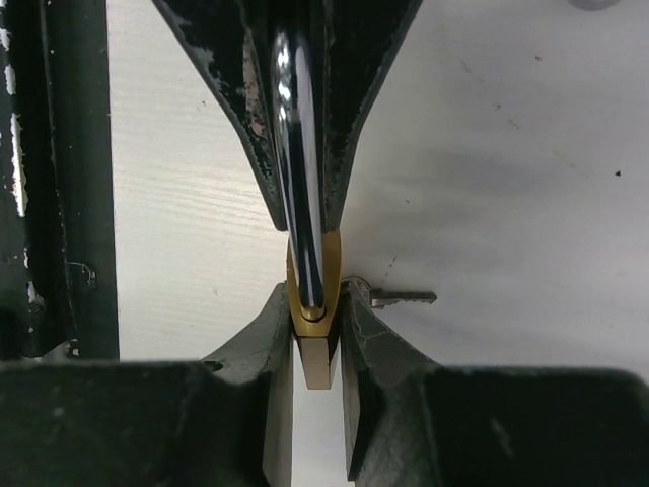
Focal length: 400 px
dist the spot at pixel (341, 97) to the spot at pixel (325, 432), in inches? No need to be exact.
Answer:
7 in.
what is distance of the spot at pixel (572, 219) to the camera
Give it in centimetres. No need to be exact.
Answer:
15 cm.
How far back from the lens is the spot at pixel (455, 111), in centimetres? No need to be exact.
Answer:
15 cm.
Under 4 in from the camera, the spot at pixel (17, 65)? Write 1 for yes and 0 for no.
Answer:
0
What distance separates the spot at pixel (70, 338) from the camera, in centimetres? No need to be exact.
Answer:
22 cm.
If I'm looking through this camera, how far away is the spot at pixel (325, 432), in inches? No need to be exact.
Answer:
8 in.
